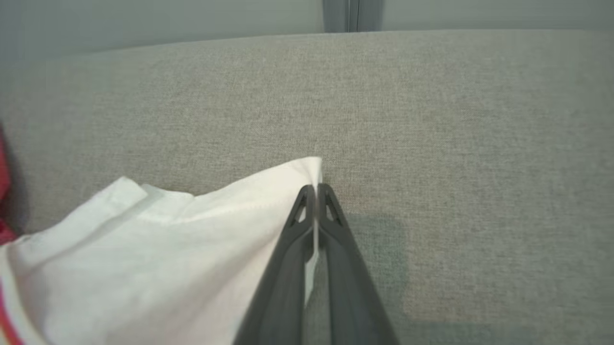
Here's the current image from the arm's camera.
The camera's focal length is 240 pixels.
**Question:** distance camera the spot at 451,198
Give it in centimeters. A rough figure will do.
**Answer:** 12 cm

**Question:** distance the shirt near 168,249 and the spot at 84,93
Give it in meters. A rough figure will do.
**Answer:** 0.17 m

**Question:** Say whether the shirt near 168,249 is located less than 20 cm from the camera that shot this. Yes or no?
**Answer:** yes

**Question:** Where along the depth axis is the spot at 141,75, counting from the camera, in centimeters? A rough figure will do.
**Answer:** 19 cm

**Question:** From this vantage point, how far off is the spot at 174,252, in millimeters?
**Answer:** 126 mm

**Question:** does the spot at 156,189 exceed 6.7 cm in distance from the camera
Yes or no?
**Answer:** yes

